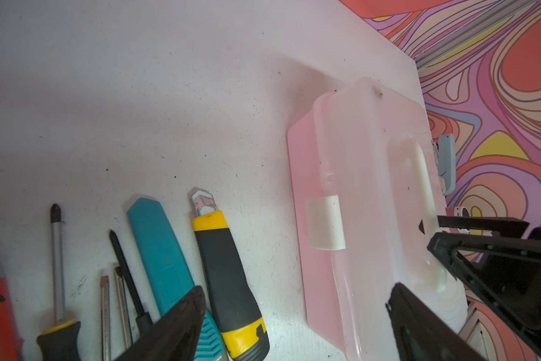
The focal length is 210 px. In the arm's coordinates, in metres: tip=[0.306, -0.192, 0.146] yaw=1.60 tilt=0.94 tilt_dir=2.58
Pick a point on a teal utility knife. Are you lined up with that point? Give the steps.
Teal utility knife: at (162, 256)
Spot straight below the gripper: (211, 272)
Offset right in the image ≈ -0.041 m
Offset up in the image ≈ 0.014 m
Image right, in the arm's axes = (cos(yaw), sin(yaw)) = (cos(1.60), sin(1.60)) = (-0.029, 1.000)
Image up, in the arm's axes = (-sin(yaw), cos(yaw)) = (-1.000, -0.029)
Move = offset right · image right + offset up · image up = -0.041 · (-0.029, 1.000) + 0.014 · (-1.000, -0.029) = (-0.013, -0.041) m
New position = tip + move = (0.306, -0.192) + (-0.013, -0.041) = (0.293, -0.233) m
Distance to move = √((-0.013)² + (-0.041)²) = 0.043 m
Lined up (within 0.02 m)? 0.043 ≥ 0.02, so no
